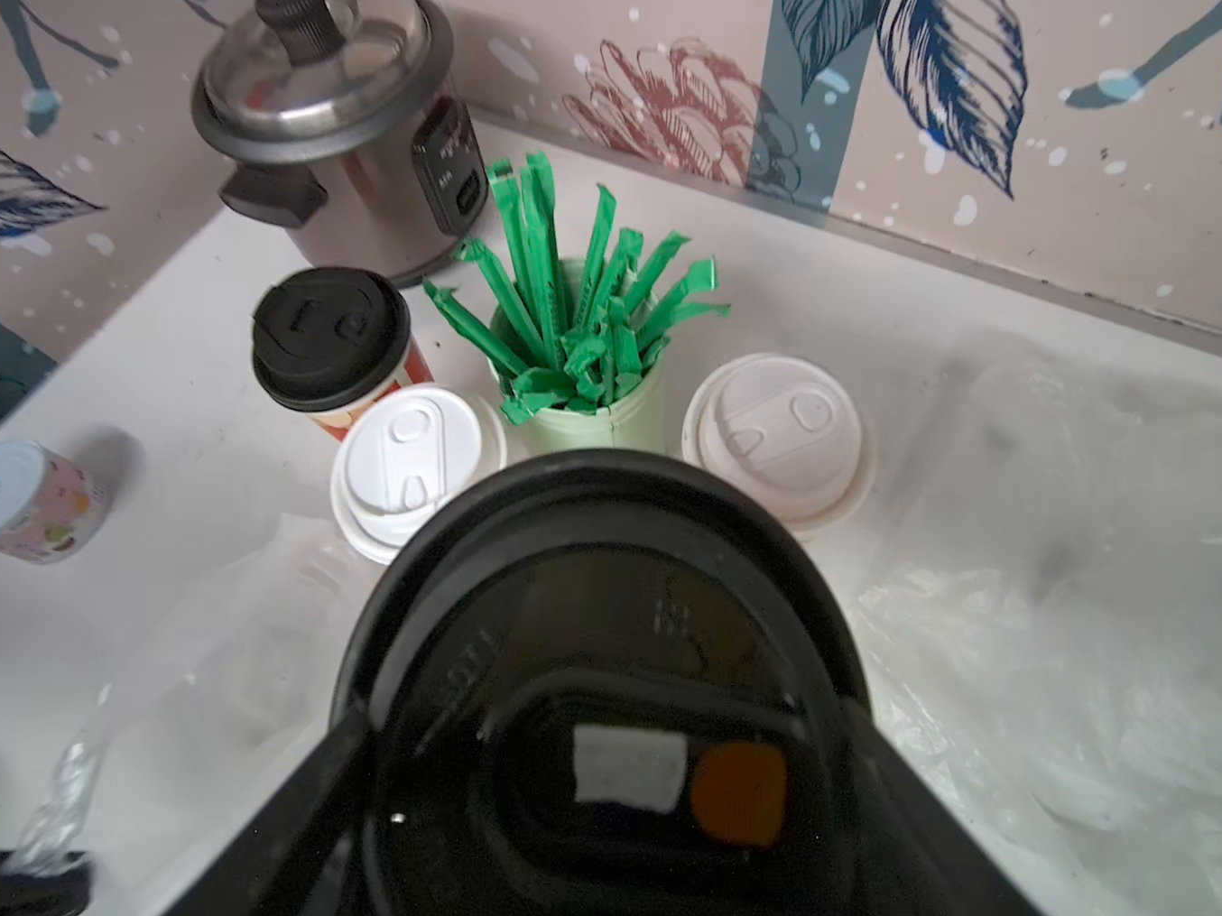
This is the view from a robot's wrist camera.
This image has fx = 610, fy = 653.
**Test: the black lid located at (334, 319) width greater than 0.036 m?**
yes

